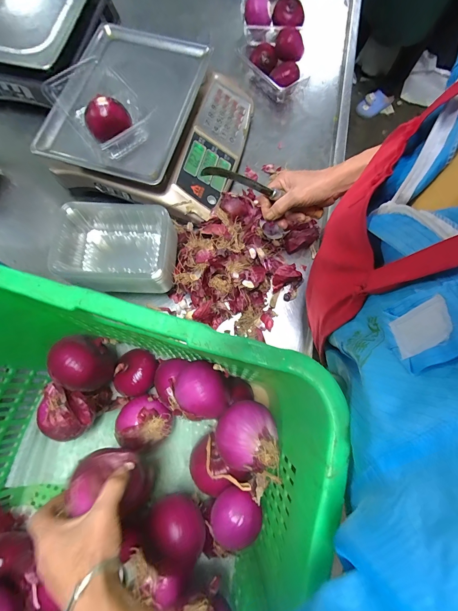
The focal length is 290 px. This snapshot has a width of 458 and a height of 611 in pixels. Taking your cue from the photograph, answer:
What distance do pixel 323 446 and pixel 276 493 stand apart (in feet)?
0.526

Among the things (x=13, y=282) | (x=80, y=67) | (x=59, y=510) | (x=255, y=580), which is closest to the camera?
(x=13, y=282)

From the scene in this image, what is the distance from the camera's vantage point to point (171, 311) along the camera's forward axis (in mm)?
565

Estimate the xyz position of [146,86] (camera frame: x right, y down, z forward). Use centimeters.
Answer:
(-15.6, -42.2, 55.6)

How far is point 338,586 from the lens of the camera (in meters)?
0.161

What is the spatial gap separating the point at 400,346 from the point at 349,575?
0.137 metres

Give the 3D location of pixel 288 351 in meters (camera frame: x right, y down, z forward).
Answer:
(0.054, 0.041, 0.257)

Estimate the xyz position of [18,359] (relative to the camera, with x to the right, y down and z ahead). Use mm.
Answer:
(-283, 73, 401)

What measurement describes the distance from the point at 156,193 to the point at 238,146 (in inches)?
8.90

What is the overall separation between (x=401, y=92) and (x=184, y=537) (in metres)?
2.213

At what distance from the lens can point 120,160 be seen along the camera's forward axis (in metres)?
0.526

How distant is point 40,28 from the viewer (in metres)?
0.690

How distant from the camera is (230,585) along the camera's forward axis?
0.417 metres

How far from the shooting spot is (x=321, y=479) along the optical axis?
0.234 meters

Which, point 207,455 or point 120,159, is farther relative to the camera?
point 120,159

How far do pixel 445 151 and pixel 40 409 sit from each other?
565mm

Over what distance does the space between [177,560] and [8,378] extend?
31.9 centimetres

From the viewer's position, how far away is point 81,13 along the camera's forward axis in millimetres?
635

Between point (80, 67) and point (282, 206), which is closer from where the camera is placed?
point (282, 206)

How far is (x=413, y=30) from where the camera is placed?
112.7 cm

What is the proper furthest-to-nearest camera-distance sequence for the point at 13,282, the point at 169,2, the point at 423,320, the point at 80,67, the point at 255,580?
the point at 169,2 → the point at 80,67 → the point at 255,580 → the point at 13,282 → the point at 423,320

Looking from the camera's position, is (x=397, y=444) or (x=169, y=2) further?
(x=169, y=2)

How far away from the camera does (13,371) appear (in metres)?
0.400
